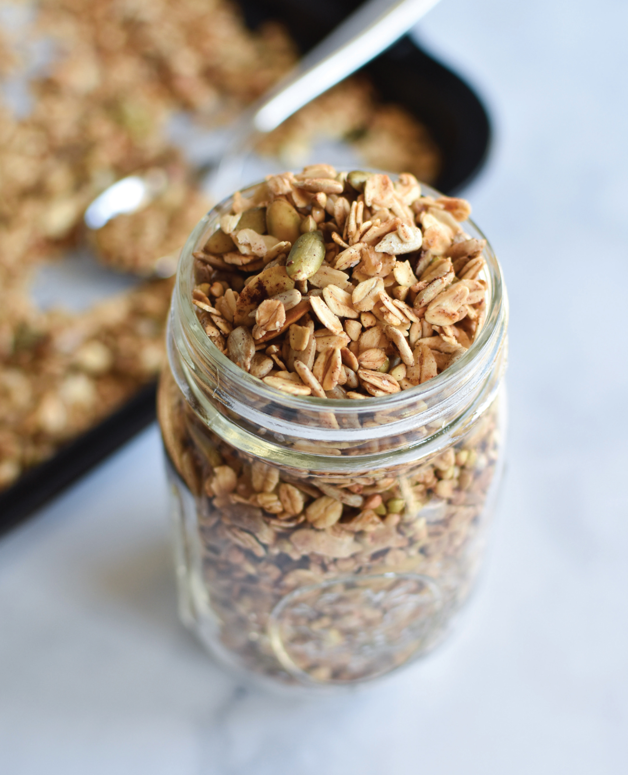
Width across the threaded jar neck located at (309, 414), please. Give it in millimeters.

69 mm

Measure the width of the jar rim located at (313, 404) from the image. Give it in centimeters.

6.9 cm

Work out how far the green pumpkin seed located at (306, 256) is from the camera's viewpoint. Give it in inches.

10.1 in

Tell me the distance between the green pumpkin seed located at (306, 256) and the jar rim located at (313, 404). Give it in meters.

0.034 m

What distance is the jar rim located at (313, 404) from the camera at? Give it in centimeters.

24.4 cm

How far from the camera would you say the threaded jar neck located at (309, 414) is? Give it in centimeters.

24.6 cm

